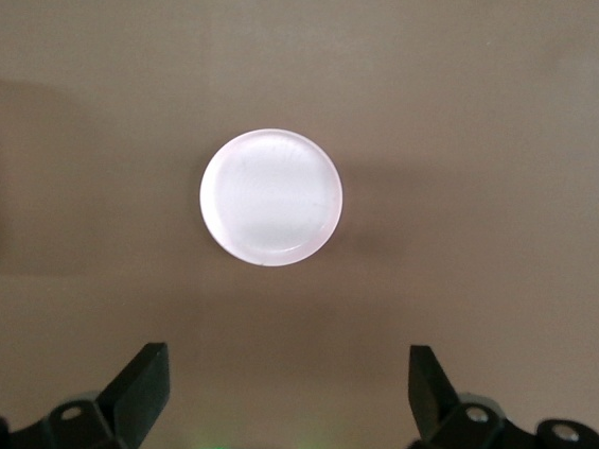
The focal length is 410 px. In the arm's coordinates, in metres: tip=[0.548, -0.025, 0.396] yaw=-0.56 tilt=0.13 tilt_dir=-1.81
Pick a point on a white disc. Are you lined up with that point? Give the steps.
White disc: pixel (271, 185)
Where the gripper would land: (296, 179)
Gap right in the picture ≈ -0.033 m
Gap up in the picture ≈ -0.007 m
Picture right, in the arm's axes = (cos(yaw), sin(yaw)) = (cos(-0.56), sin(-0.56)) = (0.847, -0.531)
Picture up, in the arm's axes = (-sin(yaw), cos(yaw)) = (0.531, 0.847)
Move = gap right × picture right + gap up × picture up = -0.033 × (0.847, -0.531) + (-0.007) × (0.531, 0.847) = (-0.032, 0.012) m
Goal = tip + move = (0.548, -0.025) + (-0.032, 0.012) = (0.516, -0.013) m
Distance to move = √((-0.032)² + 0.012²) = 0.034 m
Lined up (within 0.02 m)? 0.034 ≥ 0.02, so no
